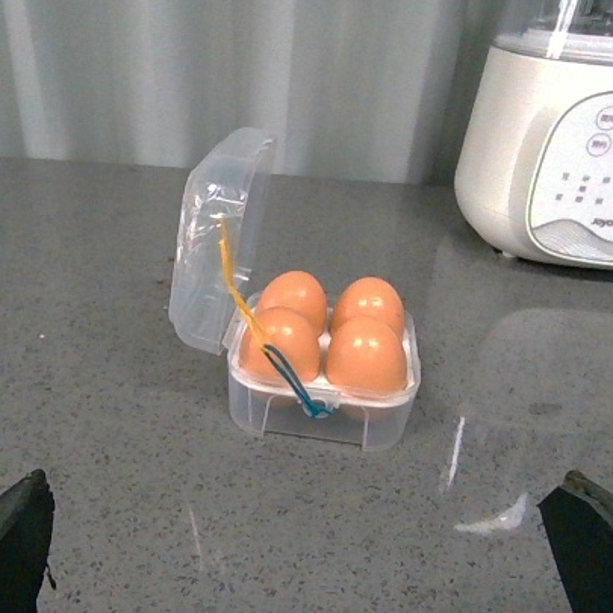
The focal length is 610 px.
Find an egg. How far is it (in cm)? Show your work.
Pixel: (294, 289)
Edges: (269, 285), (326, 309)
Size in the image = √((326 - 269)² + (309 - 285)²) = 62 px
True size ≈ 3.5 cm
Distance from the camera = focal length · true size / size in the image = 610 · 3.5 / 62 = 34.4 cm
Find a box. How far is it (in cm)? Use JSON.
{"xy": [226, 186], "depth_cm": 25.9}
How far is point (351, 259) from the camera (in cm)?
52.5
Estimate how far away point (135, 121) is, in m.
0.73
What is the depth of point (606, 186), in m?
0.46
